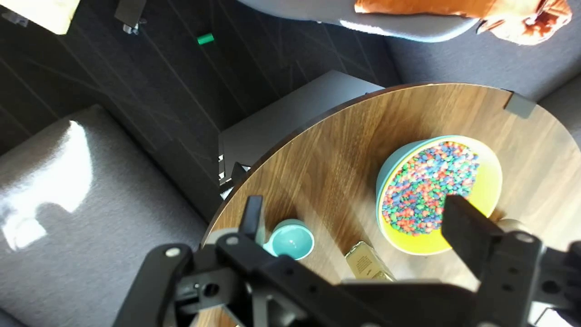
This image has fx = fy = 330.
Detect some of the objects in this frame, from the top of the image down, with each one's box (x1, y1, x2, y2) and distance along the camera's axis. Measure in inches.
- gray cushioned seat: [387, 0, 581, 100], 47.9 in
- green tape piece: [197, 33, 214, 45], 49.3 in
- gray cushioned seat: [0, 108, 206, 327], 40.7 in
- yellow and teal bowl: [376, 135, 502, 256], 17.9 in
- colorful candy: [382, 142, 479, 236], 18.8 in
- teal measuring cup: [263, 219, 315, 260], 18.7 in
- gold cardboard box: [345, 241, 395, 282], 19.5 in

